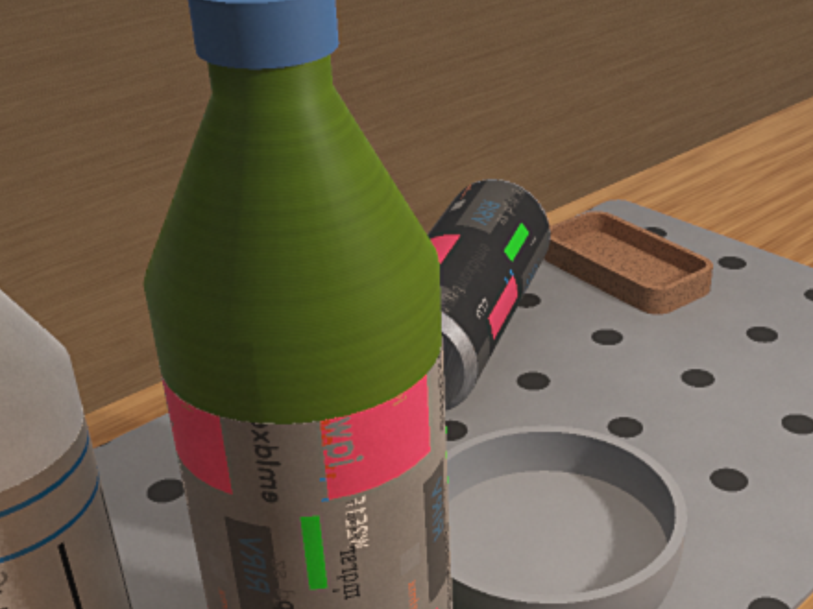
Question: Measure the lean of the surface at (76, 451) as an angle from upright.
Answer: 1 deg

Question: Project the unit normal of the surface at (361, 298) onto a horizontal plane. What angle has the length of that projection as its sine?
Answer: 64 deg

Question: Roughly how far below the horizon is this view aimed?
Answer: 29 deg

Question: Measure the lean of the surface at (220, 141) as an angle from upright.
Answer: 27 deg

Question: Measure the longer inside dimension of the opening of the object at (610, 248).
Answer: 81 mm

